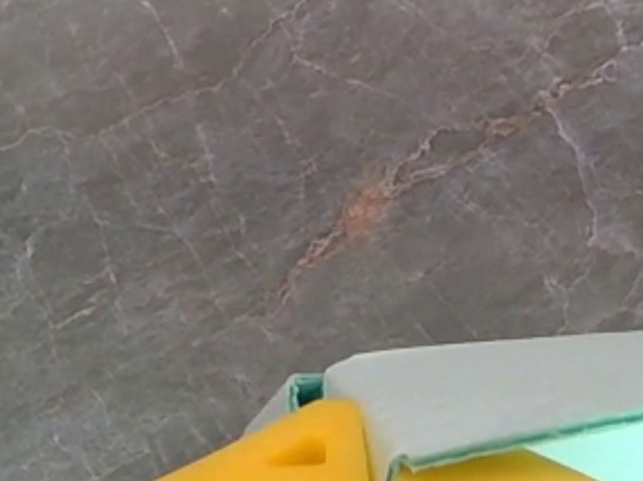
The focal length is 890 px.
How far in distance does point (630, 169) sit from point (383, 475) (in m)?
0.18

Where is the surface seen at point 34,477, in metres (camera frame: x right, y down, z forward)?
(-0.061, 0.050, 0.198)

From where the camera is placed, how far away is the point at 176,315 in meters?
0.21

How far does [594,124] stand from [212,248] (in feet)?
0.36

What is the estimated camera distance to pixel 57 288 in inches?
8.21

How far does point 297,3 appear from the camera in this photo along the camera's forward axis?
0.778ft

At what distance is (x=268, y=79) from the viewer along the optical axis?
0.23 metres

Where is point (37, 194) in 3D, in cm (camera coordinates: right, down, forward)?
(-6.7, -1.1, 21.3)

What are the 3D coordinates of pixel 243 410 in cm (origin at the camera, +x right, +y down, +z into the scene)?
(-1.7, 3.8, 20.9)

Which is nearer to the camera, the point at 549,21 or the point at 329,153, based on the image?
the point at 329,153

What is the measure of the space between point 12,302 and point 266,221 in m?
0.06

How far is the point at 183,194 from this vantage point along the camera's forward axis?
0.717ft

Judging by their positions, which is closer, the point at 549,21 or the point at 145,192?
the point at 145,192

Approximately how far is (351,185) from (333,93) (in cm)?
2.6

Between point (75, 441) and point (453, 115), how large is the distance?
0.402 feet

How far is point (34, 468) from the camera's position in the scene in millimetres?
199

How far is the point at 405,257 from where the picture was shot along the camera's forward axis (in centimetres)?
22.4

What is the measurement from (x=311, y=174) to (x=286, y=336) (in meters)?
0.04

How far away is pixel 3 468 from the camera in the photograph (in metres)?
0.20

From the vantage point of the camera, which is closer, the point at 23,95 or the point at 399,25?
the point at 23,95

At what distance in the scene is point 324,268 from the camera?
22.0 cm
